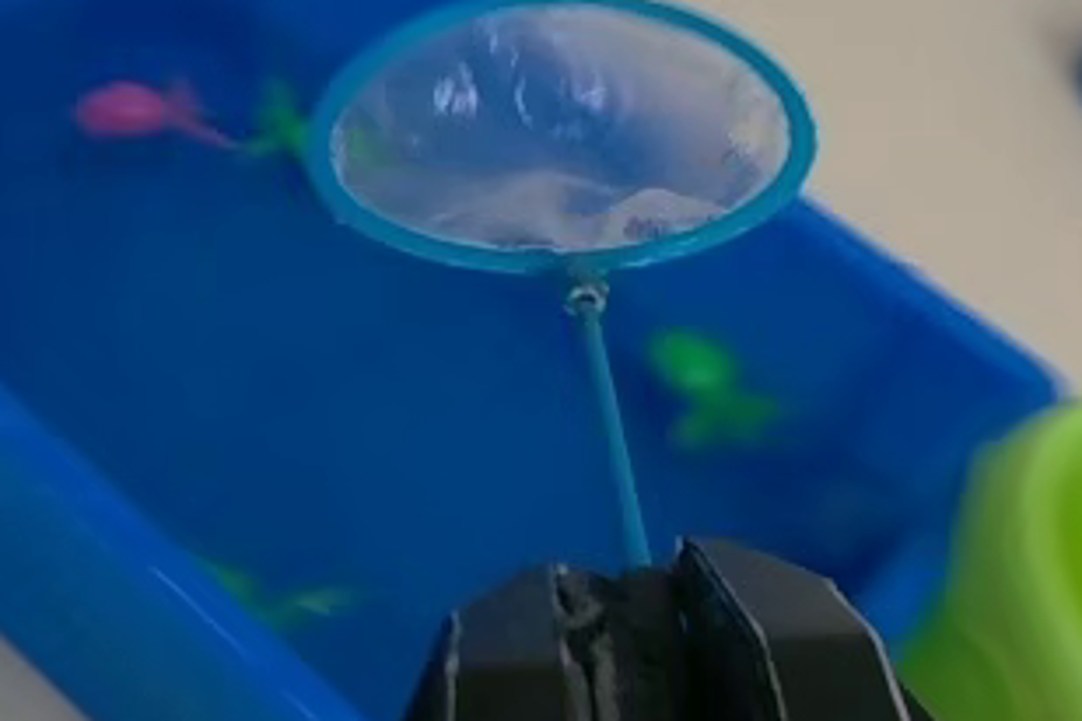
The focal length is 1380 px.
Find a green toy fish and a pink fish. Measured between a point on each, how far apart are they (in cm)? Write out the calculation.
Green toy fish: pixel (698, 369), depth ≈ 36.9 cm
Pink fish: pixel (113, 110), depth ≈ 37.2 cm
Offset across the image ≈ 17.3 cm
Depth offset = 37.2 - 36.9 = 0.3 cm
Distance = √(offset across the image² + depth offset²) = √(17.3² + 0.3²) = 17.3 cm
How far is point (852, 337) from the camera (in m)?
0.35
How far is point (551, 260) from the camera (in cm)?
21.8
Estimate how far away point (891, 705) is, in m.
0.07
